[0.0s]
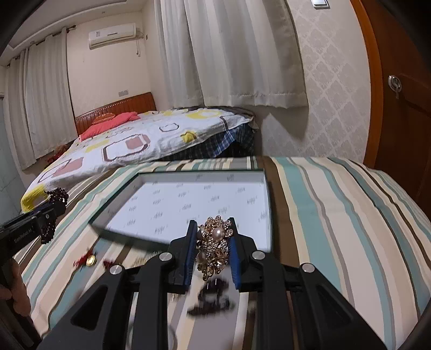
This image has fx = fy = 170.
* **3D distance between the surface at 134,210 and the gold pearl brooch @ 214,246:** 11.1in
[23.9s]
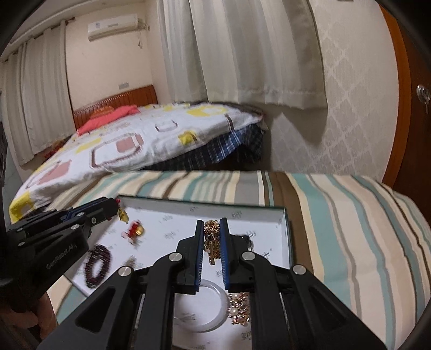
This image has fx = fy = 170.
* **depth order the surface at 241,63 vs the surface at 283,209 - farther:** the surface at 241,63
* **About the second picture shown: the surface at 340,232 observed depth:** 7.9in
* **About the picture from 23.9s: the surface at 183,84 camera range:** 46.8in
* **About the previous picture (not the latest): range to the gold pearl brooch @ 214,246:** 4.4in
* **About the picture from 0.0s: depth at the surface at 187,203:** 13.2in
